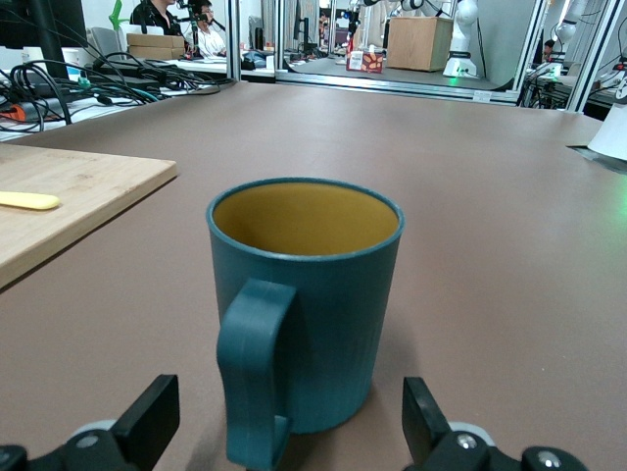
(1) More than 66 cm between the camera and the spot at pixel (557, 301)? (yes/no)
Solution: no
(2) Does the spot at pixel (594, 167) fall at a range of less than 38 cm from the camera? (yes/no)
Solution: no
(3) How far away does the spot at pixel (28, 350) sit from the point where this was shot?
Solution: 20.2 cm from the camera.
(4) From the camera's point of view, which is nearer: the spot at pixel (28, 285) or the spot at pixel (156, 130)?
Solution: It's the spot at pixel (28, 285).
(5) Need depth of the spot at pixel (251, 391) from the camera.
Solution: About 12.0 cm.
